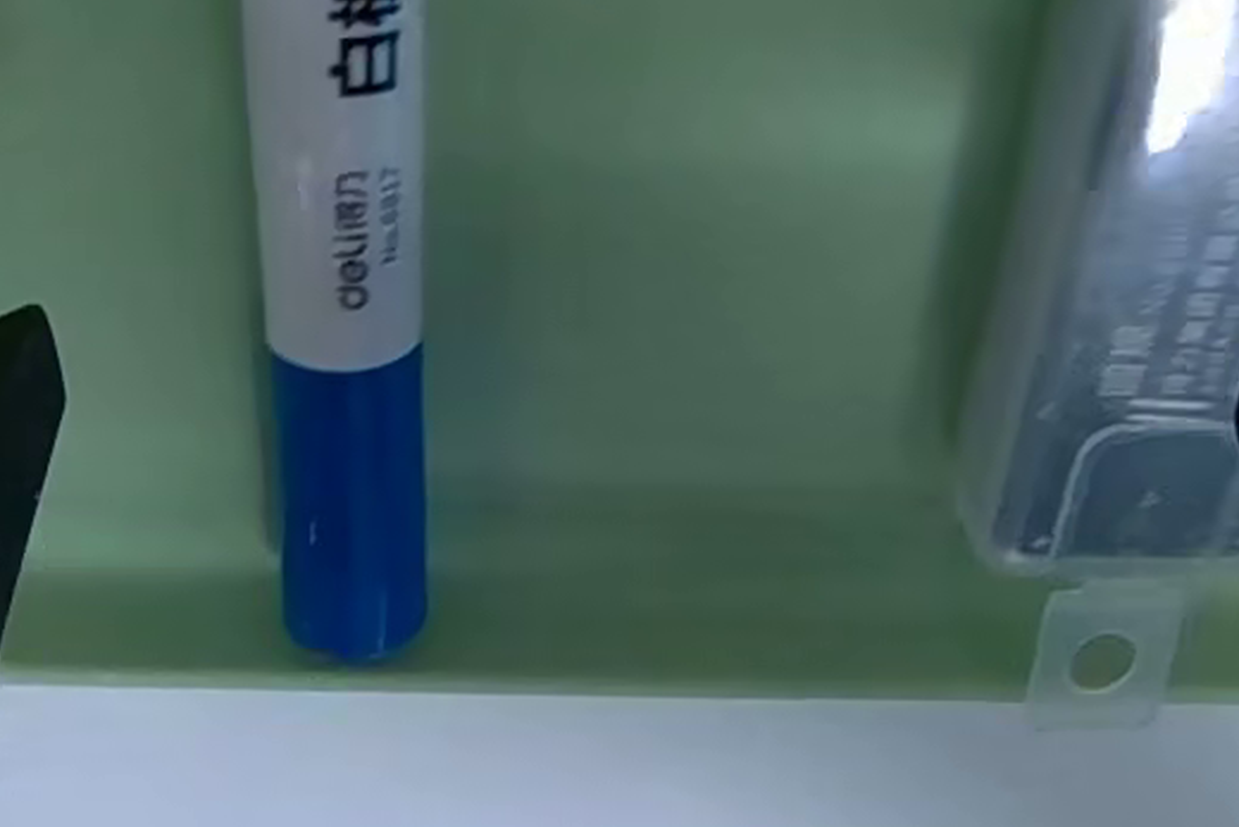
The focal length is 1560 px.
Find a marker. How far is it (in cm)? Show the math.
Pixel: (358, 125)
Opposite edges: (248, 121), (420, 121)
Apparent size = 420 - 248 = 172 px
True size: about 1.5 cm
Distance from the camera = focal length * true size / apparent size = 1560 * 1.5 / 172 = 13.6 cm
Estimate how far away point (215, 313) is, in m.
0.16
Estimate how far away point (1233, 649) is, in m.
0.19
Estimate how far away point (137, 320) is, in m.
0.16
